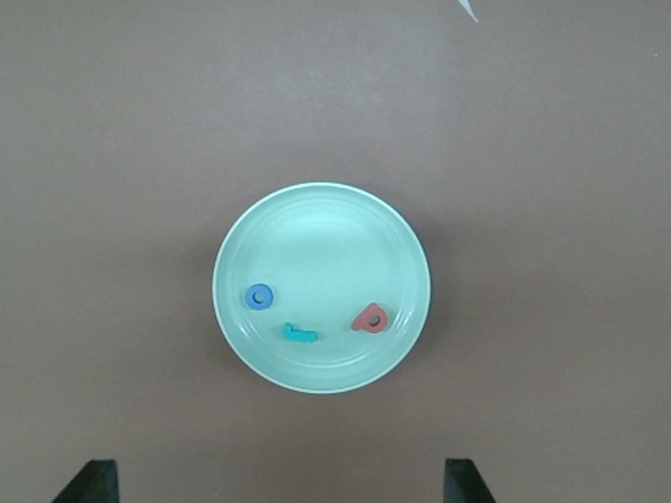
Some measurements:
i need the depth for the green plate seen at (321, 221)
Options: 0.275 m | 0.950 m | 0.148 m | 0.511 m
0.511 m
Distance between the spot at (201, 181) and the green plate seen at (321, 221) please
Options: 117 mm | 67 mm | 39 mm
117 mm
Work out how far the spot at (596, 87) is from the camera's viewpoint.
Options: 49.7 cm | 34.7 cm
49.7 cm
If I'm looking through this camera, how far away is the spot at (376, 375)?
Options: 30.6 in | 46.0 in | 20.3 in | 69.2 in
20.3 in
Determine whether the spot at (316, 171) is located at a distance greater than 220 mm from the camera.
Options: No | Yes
Yes
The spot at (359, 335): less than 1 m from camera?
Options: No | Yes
Yes
